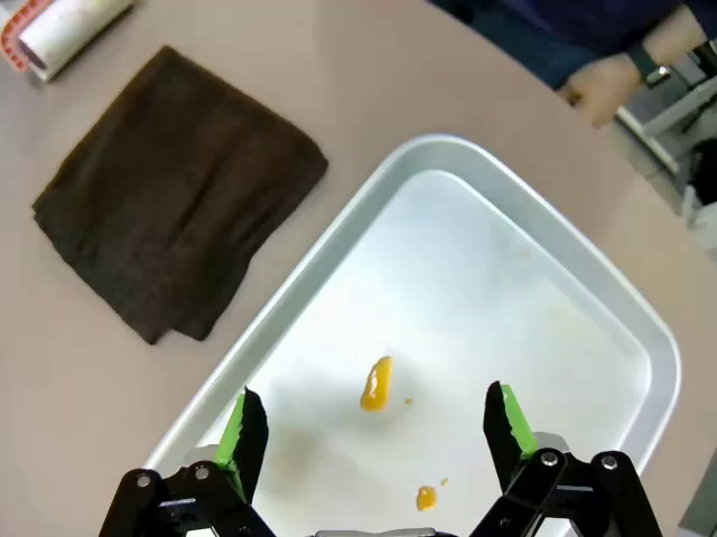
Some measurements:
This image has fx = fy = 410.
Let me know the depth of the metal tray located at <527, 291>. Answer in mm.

Maybe 274 mm.

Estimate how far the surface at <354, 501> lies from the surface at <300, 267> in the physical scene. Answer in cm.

The distance is about 15.1 cm.

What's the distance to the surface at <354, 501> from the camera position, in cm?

23.4 cm from the camera.

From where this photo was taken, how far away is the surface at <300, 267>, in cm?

22.7 cm.

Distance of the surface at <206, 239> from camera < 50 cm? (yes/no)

yes

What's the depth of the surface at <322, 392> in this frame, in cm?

Its depth is about 24.3 cm.

